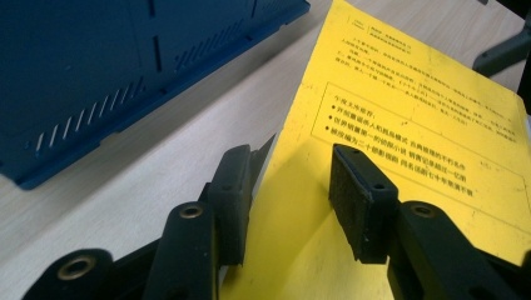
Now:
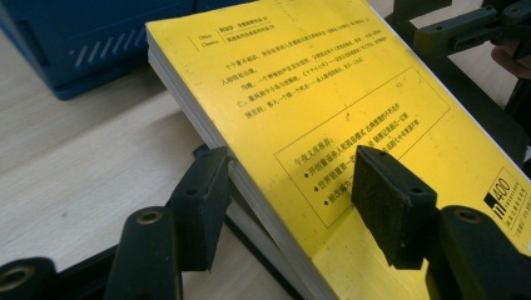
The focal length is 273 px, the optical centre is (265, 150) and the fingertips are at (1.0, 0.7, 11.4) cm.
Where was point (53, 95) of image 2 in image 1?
[16, 187]
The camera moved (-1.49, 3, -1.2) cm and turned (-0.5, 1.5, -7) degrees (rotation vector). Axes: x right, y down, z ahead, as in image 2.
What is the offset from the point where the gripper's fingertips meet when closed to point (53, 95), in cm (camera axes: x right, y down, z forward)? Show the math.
In image 1: (16, 187)
Lens distortion: small
With the camera's turn undone = (16, 187) rotated by (0.5, -1.5, 7) degrees = (0, 154)
Parallax in y = 154 - 95 = 59 px
Pixels from centre = 154 - 150 = 4 px
Depth = (focal length × move down - pixels from centre × move ahead) / parallax = (273 × 3 - 4 × (-1.2)) / 59 = (819 - (-4.8)) / 59 = 823.8 / 59 = 14.0 cm
Right of the camera ≈ -11.1 cm
Down from the camera ≈ -2.8 cm
Offset = (right, down, depth) - fingertips = (-11.1, -2.8, 14.0) - (1.0, 0.7, 11.4) = (-12.1, -3.5, 2.6) cm
Would the fingertips close on that exact spot? no
